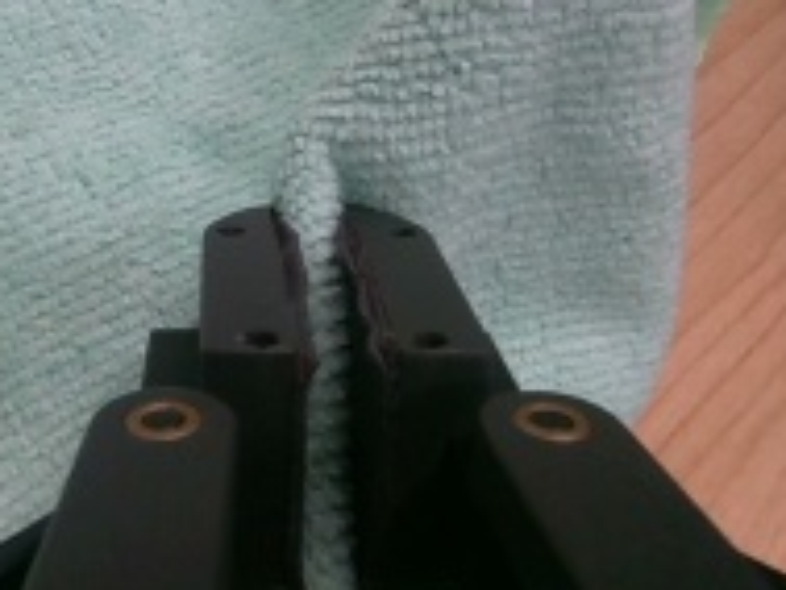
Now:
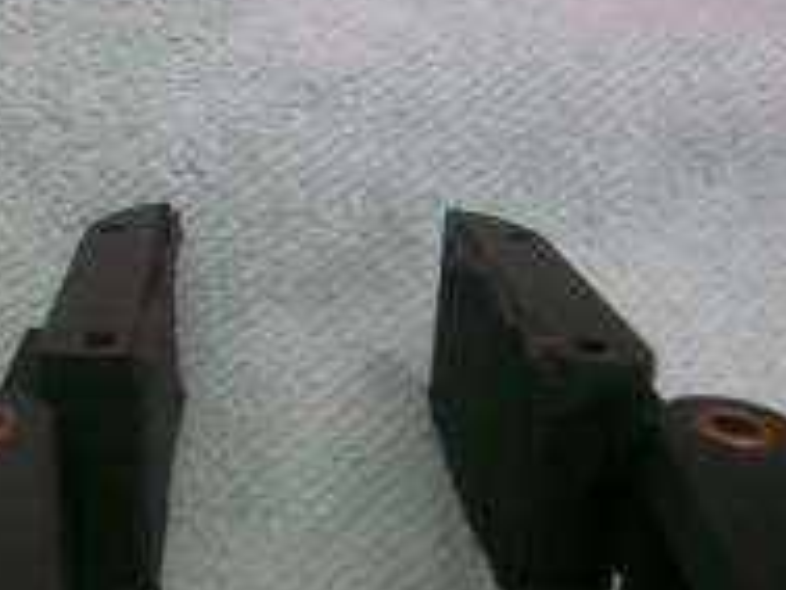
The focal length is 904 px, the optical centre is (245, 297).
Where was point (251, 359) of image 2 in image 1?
hidden
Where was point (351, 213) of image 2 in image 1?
hidden
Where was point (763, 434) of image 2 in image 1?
on the gripper
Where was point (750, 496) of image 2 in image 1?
on the gripper
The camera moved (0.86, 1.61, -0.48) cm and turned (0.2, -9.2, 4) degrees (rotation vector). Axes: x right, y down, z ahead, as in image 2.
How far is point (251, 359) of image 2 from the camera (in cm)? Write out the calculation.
Same point in image 1: hidden, so can't triangulate
Estimated depth ≈ 10.2 cm
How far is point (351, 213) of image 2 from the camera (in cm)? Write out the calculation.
Same point in image 1: hidden, so can't triangulate
Estimated depth ≈ 11.4 cm
